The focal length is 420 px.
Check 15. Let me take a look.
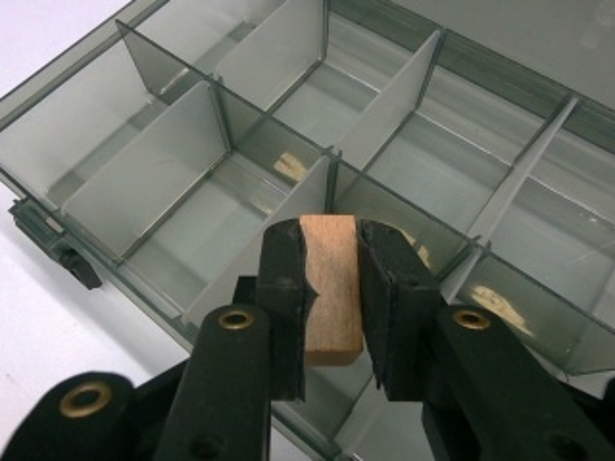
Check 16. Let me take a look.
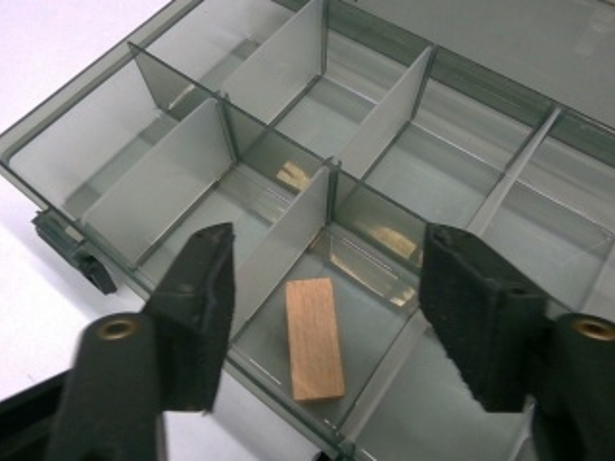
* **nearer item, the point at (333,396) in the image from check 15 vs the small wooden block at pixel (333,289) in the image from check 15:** The small wooden block at pixel (333,289) in the image from check 15.
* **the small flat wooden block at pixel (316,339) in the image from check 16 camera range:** 0.125 m.
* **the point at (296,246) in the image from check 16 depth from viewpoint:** 0.148 m.
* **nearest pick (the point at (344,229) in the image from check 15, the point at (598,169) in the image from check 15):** The point at (344,229) in the image from check 15.
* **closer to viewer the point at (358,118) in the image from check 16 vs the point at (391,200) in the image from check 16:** The point at (391,200) in the image from check 16.
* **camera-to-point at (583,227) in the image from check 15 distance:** 0.157 m.
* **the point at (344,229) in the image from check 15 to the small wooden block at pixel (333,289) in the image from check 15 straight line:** 0.015 m.
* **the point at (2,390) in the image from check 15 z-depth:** 0.133 m.
